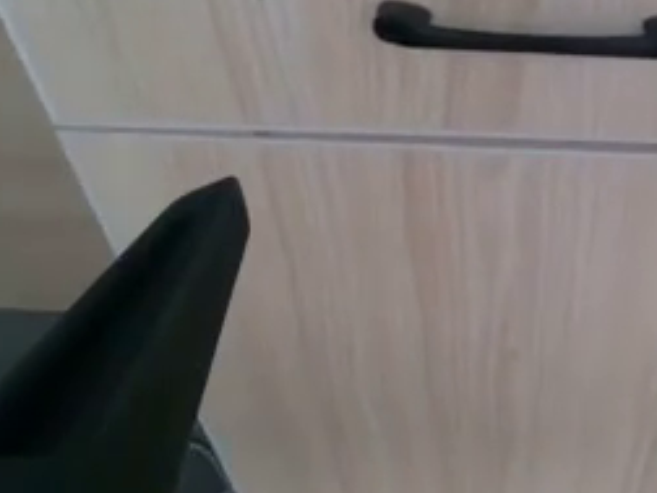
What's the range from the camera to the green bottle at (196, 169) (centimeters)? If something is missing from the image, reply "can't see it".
can't see it
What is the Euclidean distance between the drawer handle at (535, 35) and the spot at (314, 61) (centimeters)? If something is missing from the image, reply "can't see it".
10.1 cm.
